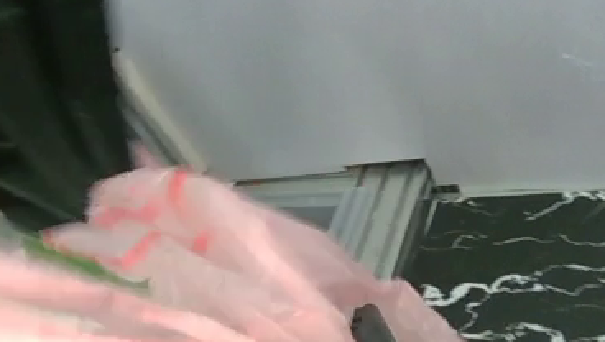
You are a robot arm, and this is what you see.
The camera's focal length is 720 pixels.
The point at <502, 143> — depth?
Options: 385 millimetres | 691 millimetres

691 millimetres

Checking: how far is the point at <526, 199> from the point at <434, 41>?
Options: 175 millimetres | 360 millimetres | 742 millimetres

175 millimetres

How far does the camera sit from the point at <410, 206>?
Options: 457 millimetres | 284 millimetres | 734 millimetres

734 millimetres

If I'm looking through this camera, how far away is the point at <597, 106>?
Options: 612 millimetres | 2811 millimetres | 6024 millimetres | 1312 millimetres

612 millimetres

